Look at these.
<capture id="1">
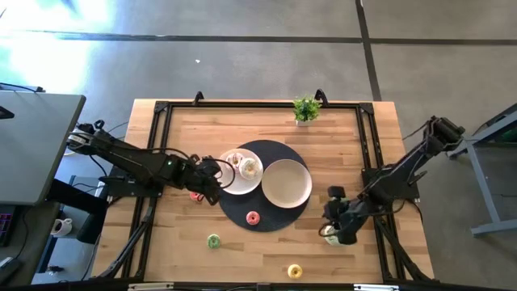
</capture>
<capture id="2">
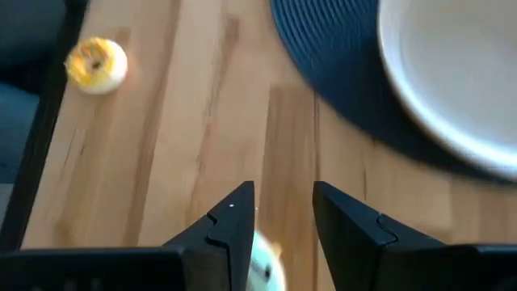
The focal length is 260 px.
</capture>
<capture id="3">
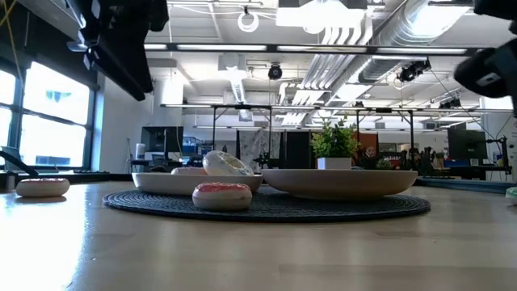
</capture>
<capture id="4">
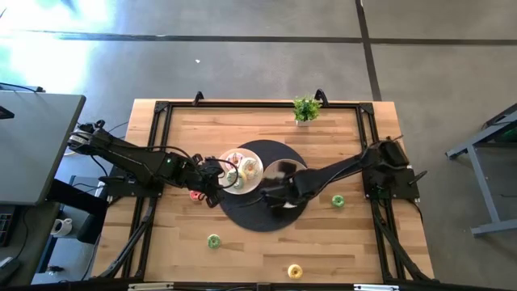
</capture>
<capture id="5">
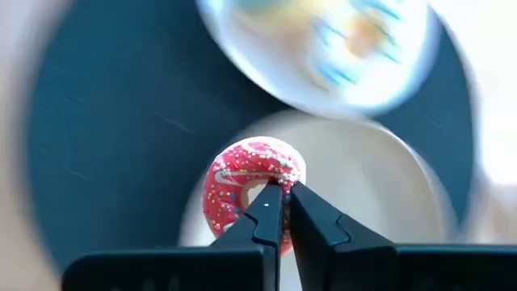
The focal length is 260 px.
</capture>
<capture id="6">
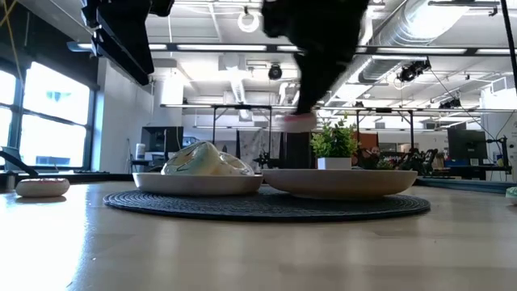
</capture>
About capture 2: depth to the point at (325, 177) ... 190 mm
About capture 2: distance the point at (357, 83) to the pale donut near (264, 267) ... 148 mm
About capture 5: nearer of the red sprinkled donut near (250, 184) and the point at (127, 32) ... the red sprinkled donut near (250, 184)
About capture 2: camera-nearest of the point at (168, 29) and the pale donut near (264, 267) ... the pale donut near (264, 267)
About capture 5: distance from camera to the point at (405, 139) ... 239 mm
